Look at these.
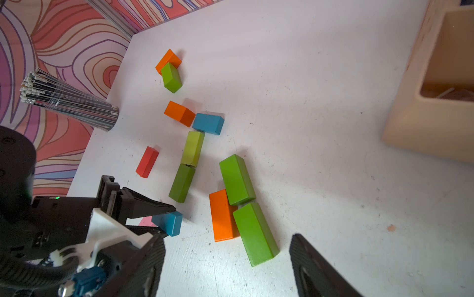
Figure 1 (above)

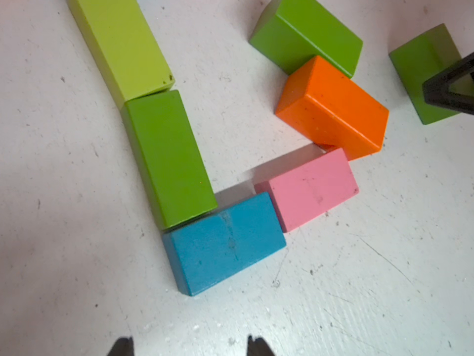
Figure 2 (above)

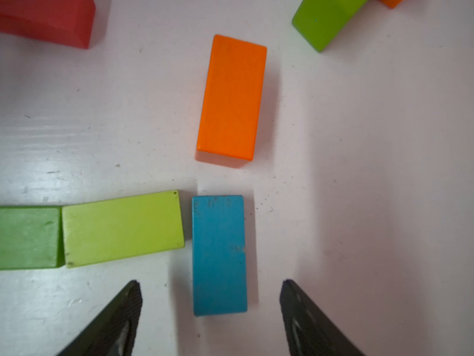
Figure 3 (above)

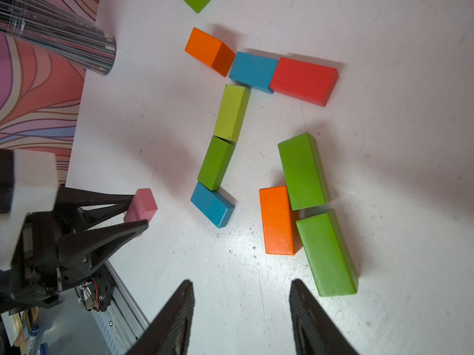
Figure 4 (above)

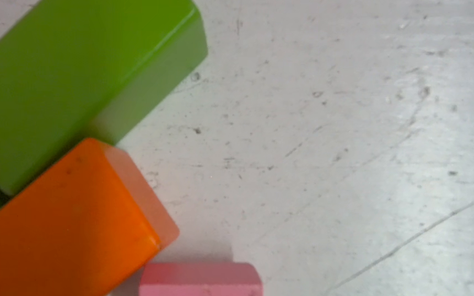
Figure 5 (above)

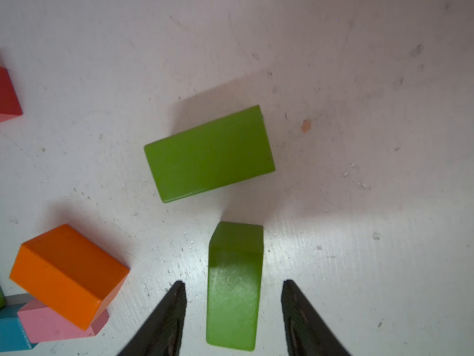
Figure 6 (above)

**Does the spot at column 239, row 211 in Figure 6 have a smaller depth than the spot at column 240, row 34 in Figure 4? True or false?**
true

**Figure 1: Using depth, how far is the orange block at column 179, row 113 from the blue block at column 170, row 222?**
18.7 cm

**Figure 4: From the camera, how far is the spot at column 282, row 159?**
18.6 cm

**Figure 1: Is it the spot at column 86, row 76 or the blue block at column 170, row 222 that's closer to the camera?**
the blue block at column 170, row 222

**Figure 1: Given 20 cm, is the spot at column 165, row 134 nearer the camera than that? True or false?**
false

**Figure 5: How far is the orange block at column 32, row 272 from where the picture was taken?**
7.8 cm

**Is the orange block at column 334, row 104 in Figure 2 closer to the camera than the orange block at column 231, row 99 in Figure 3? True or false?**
false

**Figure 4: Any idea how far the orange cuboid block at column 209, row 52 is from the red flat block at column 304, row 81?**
12.4 cm

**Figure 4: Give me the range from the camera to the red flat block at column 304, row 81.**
18.9 cm

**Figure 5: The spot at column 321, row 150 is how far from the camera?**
11.0 cm

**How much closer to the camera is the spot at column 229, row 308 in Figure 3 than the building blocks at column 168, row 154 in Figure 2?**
5.0 cm

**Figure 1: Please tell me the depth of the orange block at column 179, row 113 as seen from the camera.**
33.0 cm

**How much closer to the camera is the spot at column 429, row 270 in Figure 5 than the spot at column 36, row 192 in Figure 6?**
3.8 cm

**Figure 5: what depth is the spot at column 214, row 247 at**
10.7 cm

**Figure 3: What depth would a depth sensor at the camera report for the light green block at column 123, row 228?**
9.8 cm

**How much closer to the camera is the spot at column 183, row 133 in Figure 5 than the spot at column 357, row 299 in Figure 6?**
2.4 cm

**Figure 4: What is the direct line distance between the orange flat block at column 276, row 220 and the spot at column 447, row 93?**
16.0 cm

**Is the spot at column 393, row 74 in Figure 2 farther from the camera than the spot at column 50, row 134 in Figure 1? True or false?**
false

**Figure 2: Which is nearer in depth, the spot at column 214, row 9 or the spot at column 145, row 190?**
the spot at column 145, row 190

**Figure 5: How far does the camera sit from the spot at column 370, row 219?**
10.8 cm

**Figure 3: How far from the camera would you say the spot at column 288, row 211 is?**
13.6 cm

